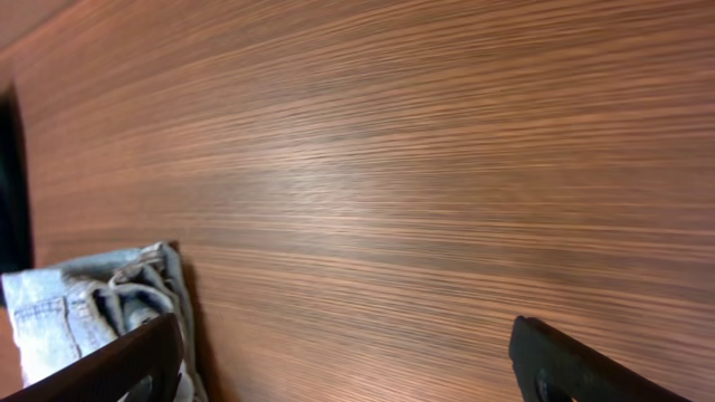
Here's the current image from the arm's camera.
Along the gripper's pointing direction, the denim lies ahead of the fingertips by 0.130m.
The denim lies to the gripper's left.
